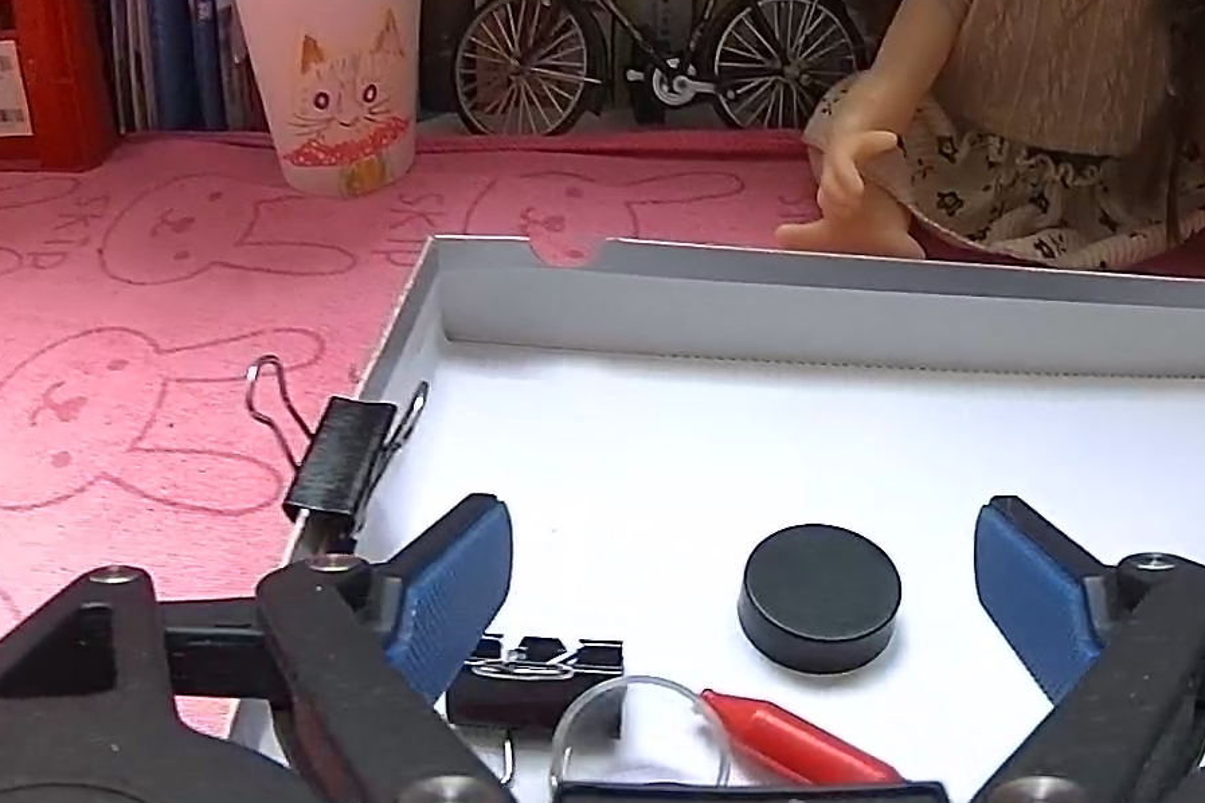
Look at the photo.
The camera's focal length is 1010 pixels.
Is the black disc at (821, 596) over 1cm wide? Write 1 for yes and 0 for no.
1
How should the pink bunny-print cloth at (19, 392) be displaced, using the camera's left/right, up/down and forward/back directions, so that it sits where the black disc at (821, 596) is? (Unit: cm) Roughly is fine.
right: 23; down: 3; back: 4
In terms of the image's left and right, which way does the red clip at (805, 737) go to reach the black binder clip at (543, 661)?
left
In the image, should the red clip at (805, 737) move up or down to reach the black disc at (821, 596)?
up
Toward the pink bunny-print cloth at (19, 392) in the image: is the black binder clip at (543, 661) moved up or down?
up
